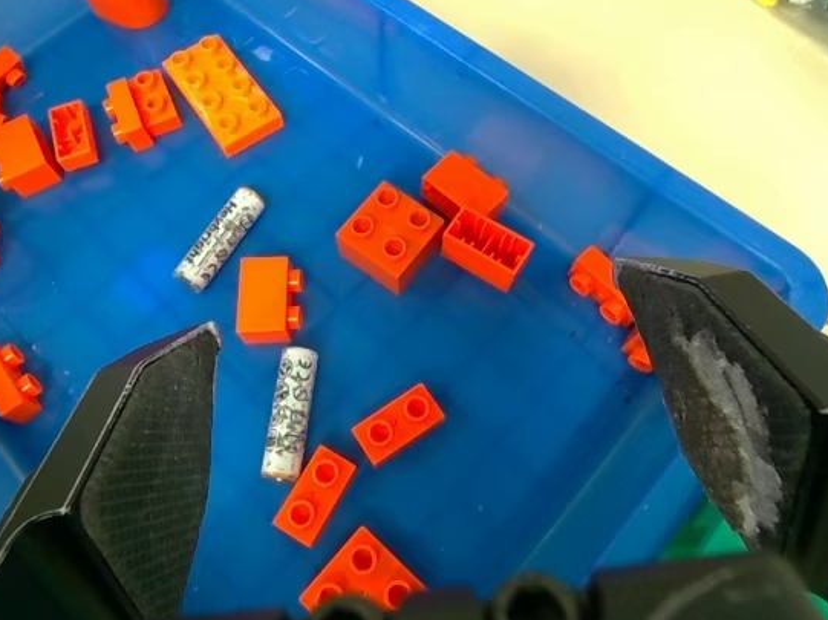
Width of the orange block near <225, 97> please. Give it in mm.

29

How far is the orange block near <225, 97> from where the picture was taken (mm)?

268

